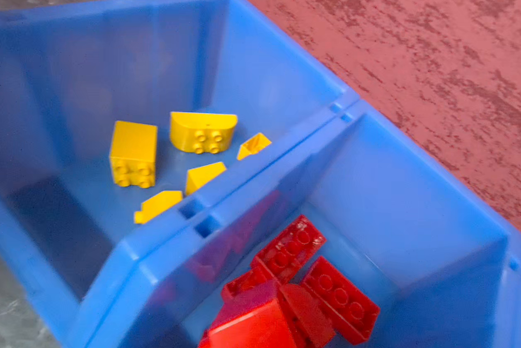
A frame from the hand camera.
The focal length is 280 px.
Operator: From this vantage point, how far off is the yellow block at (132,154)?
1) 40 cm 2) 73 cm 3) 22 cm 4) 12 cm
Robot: 3
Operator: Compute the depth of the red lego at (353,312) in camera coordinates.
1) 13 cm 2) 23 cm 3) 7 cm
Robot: 2
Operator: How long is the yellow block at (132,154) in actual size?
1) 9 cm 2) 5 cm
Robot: 2
